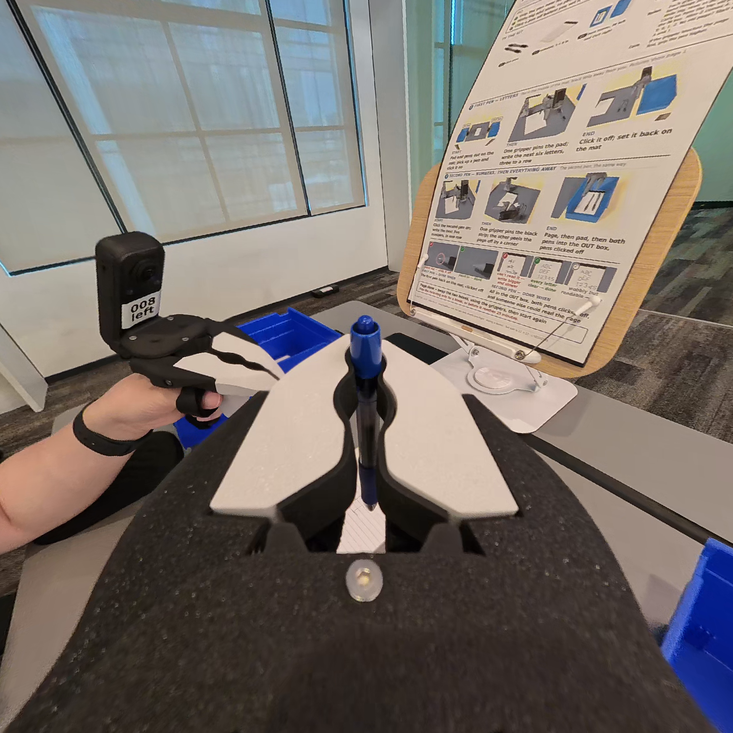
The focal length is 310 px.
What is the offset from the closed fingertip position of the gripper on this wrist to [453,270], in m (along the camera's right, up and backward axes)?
(0.130, 0.132, -0.313)

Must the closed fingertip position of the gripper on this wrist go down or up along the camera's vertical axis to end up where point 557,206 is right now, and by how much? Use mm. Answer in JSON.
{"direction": "up", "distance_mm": 166}

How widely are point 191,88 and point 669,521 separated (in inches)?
130.80

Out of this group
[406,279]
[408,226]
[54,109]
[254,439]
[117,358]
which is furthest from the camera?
[408,226]

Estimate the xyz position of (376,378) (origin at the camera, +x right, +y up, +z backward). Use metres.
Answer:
(0.004, -0.005, -0.115)

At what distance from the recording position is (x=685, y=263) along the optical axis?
2.921 metres

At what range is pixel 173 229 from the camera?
2.471m

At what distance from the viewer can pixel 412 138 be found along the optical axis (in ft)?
10.338

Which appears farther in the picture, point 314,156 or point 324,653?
point 314,156

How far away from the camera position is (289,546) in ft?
0.182

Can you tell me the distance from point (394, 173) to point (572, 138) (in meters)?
3.377

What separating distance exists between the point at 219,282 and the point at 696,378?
10.878 ft

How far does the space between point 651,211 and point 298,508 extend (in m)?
0.387

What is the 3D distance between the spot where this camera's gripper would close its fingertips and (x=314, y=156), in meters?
3.465

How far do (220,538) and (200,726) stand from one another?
0.082ft

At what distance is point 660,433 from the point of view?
419 mm

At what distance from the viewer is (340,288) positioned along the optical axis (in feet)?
11.407

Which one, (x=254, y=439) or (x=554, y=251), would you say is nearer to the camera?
(x=254, y=439)

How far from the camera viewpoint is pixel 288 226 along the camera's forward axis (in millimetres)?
2952

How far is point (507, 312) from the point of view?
391mm

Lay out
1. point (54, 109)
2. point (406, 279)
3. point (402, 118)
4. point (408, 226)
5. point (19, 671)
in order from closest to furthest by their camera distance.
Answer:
point (19, 671) → point (406, 279) → point (54, 109) → point (402, 118) → point (408, 226)

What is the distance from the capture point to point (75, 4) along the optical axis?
5.945 feet

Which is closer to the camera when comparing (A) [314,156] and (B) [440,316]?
(B) [440,316]

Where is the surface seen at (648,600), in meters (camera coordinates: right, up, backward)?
(0.249, -0.207, -0.272)

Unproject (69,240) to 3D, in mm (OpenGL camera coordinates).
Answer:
(-2054, 869, -2125)

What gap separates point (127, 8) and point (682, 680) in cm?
348.4

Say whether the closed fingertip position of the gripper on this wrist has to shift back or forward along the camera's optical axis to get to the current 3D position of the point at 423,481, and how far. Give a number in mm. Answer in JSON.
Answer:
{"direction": "back", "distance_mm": 74}
